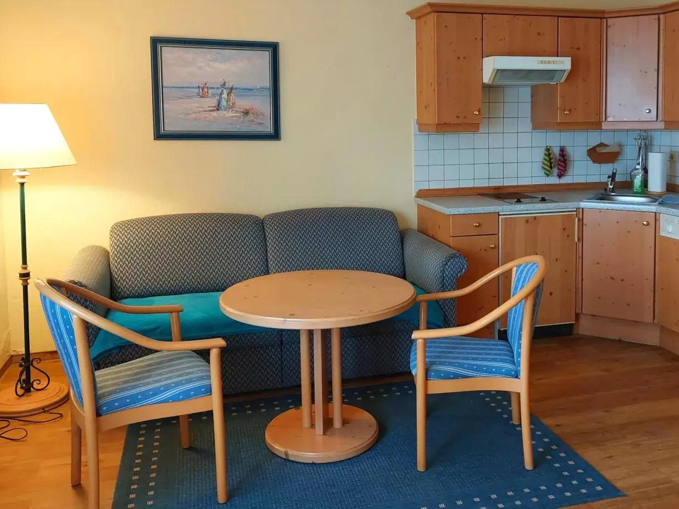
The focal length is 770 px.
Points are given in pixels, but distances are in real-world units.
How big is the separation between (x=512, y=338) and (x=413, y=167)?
192cm

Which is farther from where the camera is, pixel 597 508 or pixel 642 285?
pixel 642 285

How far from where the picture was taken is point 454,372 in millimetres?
2867

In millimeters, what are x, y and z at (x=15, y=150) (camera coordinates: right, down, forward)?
(-1437, -462, 3480)

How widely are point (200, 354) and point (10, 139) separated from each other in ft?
4.22

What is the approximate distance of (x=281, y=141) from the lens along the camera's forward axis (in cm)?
445

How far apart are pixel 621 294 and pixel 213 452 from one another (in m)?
2.54

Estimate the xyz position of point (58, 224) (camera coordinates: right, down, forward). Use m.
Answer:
(-1.52, -0.16, 4.24)

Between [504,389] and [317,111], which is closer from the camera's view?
[504,389]

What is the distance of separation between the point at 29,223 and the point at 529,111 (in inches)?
119

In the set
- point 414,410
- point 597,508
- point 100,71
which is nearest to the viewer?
point 597,508

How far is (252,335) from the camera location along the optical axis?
3655mm

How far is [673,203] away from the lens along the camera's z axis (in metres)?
4.15

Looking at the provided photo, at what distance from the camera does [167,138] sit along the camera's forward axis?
4.28 meters

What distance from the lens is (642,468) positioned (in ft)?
9.52

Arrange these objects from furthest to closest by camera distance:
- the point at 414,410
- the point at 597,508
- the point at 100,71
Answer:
the point at 100,71 > the point at 414,410 > the point at 597,508

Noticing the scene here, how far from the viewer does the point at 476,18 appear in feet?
14.2

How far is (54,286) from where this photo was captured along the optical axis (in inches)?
113

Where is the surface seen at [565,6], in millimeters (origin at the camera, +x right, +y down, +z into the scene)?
(1421, -1557, 4806)

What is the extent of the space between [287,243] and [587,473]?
6.60ft

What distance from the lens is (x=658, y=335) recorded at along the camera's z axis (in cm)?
437

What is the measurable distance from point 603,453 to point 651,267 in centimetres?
157

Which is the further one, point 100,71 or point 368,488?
point 100,71
